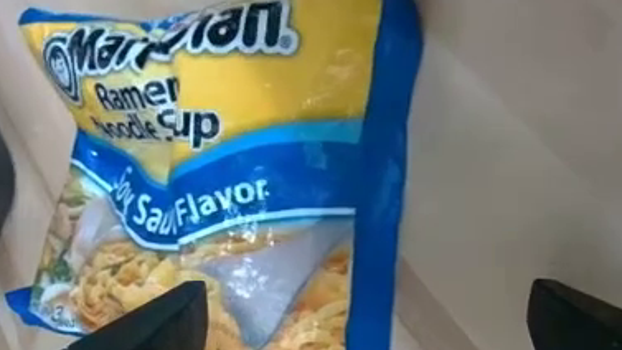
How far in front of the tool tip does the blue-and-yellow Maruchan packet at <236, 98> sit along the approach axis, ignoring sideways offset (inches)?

1.4 inches

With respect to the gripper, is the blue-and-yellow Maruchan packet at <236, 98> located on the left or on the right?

Left

